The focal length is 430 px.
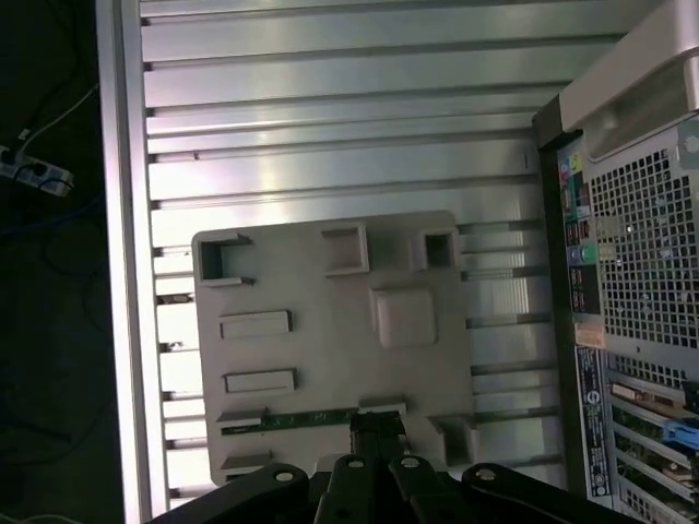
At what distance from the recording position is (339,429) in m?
0.346

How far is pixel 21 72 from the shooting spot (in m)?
1.188

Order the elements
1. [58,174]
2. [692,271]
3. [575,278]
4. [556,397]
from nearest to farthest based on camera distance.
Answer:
[692,271]
[575,278]
[556,397]
[58,174]

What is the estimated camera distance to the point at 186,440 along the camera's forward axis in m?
0.355

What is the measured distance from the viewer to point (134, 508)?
34.8 centimetres

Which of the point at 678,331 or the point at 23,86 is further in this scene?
the point at 23,86

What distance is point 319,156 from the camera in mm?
364

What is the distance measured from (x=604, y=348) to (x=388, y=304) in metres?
0.191

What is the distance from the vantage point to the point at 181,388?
1.162ft

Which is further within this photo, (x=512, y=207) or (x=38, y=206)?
(x=38, y=206)

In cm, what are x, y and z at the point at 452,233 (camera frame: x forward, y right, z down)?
(32.1, 7.8, -2.6)

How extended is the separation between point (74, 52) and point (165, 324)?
1225mm

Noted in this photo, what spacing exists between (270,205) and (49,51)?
1.260m

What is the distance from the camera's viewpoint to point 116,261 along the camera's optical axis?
0.356 metres

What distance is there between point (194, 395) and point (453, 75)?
347 millimetres

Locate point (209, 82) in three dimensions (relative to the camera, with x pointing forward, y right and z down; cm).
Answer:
(36.5, -11.8, -15.8)

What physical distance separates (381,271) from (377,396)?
10.2 centimetres

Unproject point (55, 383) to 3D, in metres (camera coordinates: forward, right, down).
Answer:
(1.149, -0.785, 0.310)

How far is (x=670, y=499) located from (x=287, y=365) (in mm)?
276

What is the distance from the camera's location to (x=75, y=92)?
119.0 centimetres

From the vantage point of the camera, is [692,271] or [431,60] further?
[431,60]

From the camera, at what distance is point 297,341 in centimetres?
35.0

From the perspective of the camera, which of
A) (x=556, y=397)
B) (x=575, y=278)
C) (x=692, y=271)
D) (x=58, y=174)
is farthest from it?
(x=58, y=174)
